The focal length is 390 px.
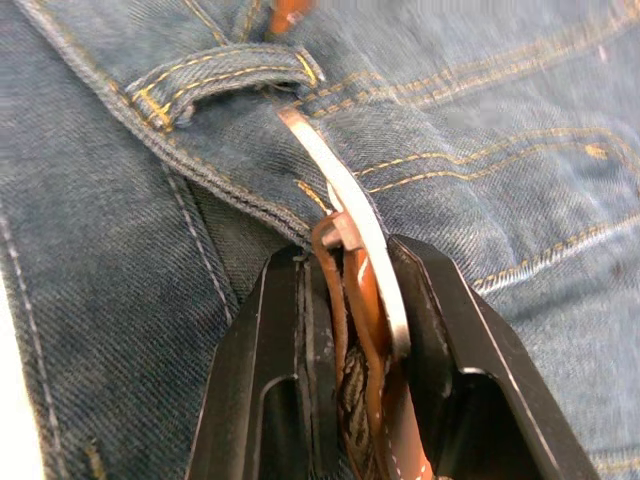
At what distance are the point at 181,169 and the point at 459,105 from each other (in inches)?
3.58

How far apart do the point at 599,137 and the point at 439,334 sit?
0.124 metres

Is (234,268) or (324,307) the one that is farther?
(234,268)

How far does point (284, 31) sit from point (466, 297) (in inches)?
4.09

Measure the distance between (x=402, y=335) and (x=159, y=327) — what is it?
5.3cm

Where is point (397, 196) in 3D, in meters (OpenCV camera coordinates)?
(0.020, -0.010, 0.099)

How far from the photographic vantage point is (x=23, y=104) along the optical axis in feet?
0.321

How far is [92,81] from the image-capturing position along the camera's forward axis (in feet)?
0.328

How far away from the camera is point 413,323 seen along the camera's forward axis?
6.5 centimetres

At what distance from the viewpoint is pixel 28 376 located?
0.075 m

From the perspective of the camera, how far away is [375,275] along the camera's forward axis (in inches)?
2.66

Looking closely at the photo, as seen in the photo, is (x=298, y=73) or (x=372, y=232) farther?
(x=298, y=73)

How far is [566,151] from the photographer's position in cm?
12.8

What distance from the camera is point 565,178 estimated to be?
12.0 centimetres

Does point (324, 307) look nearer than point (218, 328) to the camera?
Yes

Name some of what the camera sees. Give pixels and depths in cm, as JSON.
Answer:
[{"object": "buckle", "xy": [345, 215], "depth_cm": 7.2}]

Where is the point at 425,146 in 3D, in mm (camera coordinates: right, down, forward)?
(30, -25, 109)

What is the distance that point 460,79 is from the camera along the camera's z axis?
13.4cm
